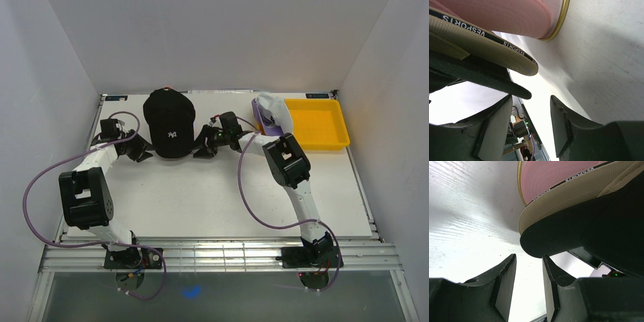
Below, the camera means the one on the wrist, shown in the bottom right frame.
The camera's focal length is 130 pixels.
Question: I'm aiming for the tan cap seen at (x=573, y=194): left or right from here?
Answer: Right

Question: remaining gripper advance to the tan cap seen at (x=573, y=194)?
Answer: 0.019m

